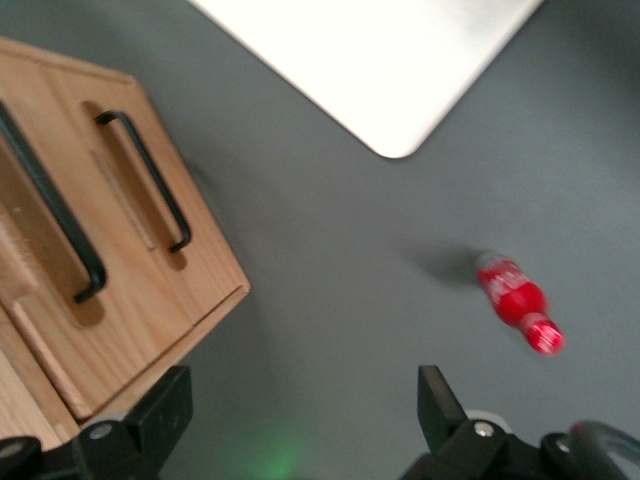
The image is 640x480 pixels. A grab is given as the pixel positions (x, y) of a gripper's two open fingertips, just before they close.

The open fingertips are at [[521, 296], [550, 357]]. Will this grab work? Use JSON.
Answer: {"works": true}

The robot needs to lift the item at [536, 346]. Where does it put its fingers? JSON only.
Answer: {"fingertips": [[498, 333], [573, 314]]}

